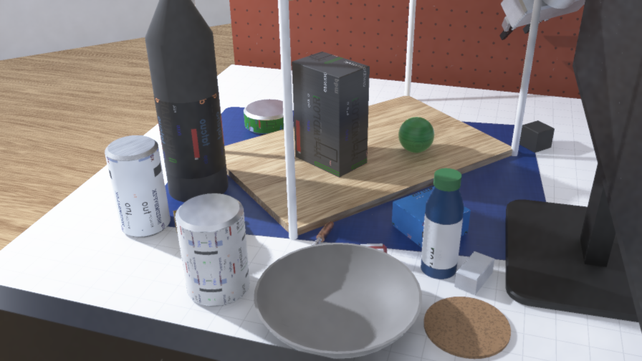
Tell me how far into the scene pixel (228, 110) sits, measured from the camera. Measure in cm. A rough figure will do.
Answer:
It's 119 centimetres away.
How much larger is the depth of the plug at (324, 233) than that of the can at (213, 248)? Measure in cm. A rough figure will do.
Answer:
15 centimetres farther.
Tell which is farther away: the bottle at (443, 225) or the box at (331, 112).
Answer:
The box is deeper.
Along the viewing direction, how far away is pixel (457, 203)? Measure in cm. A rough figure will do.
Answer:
Maybe 71 centimetres.
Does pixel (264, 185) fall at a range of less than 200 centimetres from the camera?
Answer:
Yes.
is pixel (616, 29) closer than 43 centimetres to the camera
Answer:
No.
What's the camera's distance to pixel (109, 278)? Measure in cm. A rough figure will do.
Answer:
It's roughly 76 centimetres from the lens.
